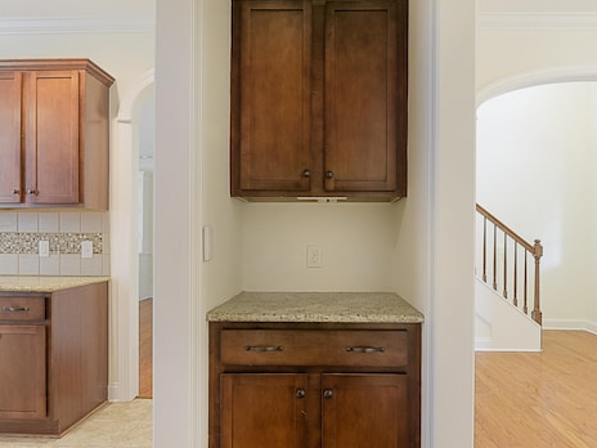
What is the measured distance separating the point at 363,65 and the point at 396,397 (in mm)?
1512

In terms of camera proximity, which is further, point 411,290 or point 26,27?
point 26,27

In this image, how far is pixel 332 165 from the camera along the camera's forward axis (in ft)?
6.76

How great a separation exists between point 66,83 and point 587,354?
5559 millimetres

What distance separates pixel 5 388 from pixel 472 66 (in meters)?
3.17

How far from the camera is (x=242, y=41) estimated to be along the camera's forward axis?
6.90 ft

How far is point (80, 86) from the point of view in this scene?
3044mm

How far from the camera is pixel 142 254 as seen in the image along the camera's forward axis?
27.8ft

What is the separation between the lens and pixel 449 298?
5.18 ft

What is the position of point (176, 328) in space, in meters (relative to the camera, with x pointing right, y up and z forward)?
(-0.45, -0.39, 1.62)

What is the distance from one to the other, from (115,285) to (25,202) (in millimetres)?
824

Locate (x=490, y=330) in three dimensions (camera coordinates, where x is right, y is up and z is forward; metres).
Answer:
(2.20, -1.22, 4.77)

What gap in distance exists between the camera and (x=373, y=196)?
2.07 metres

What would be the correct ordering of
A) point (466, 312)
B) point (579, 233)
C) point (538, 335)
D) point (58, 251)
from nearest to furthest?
point (466, 312) < point (58, 251) < point (538, 335) < point (579, 233)

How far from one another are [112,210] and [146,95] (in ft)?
2.98

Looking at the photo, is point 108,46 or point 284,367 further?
point 108,46

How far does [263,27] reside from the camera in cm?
210

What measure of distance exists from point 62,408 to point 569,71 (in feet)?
13.8

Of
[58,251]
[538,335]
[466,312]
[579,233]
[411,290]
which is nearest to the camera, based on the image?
[466,312]

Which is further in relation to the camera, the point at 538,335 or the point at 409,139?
the point at 538,335

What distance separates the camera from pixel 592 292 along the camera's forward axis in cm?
570

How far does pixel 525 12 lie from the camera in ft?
10.1

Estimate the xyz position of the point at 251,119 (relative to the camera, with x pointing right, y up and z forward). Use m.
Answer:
(-0.22, 0.50, 2.09)
